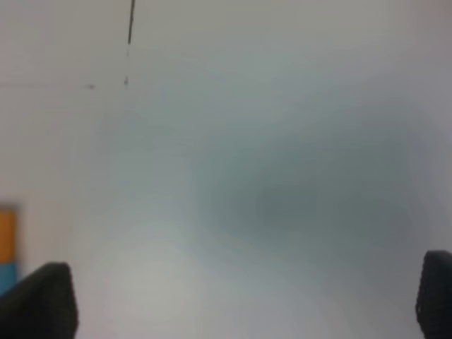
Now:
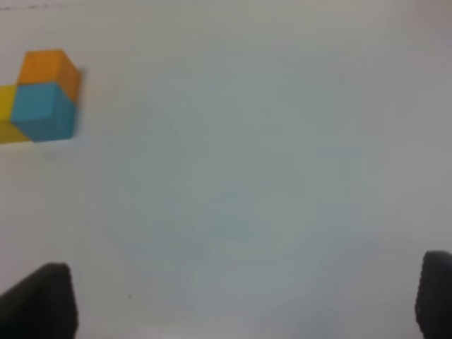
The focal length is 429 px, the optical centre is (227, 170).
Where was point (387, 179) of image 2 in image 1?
out of view
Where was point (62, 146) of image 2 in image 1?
out of view
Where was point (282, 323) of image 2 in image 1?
out of view
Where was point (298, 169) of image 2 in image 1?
out of view
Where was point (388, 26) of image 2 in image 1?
[416, 155]
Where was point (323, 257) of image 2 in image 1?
out of view
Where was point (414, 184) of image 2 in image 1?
out of view
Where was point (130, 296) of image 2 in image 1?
out of view
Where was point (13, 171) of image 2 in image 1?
out of view
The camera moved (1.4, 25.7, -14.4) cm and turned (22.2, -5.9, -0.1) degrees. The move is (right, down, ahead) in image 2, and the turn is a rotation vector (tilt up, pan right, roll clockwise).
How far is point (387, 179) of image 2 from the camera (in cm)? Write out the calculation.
Match in image 1: out of view, so can't triangulate
Depth by eye ≈ 35.5 cm
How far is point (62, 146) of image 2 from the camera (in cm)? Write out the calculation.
Match in image 1: out of view, so can't triangulate
Depth by eye ≈ 39.9 cm
